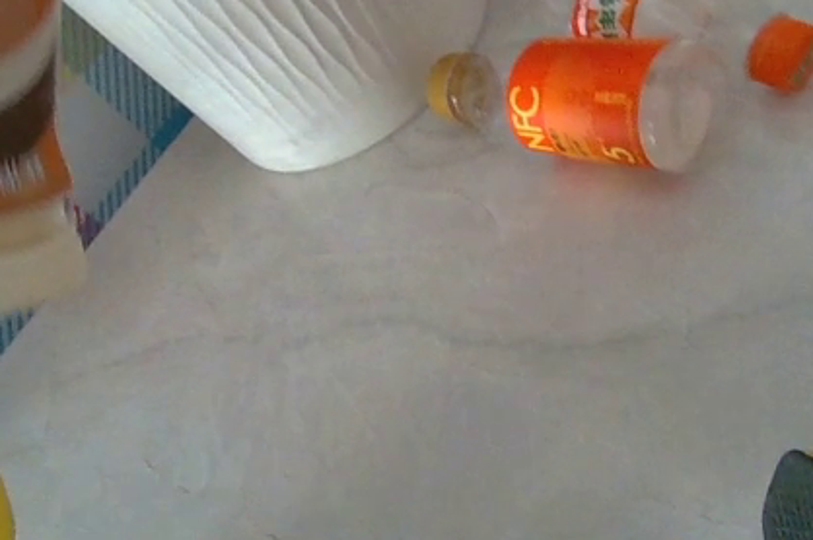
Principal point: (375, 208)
Suppose the fingertips of the gripper sit at the origin. Along the camera axes, x forward, y left, z up, where is the NFC-marked orange bottle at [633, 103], in inches?
(8.9, -4.2, 3.1)

If the camera's axes are x forward, y left, z up, what are the coordinates of the orange label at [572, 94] relative to the camera, in inches?
(13.6, -3.5, 2.0)

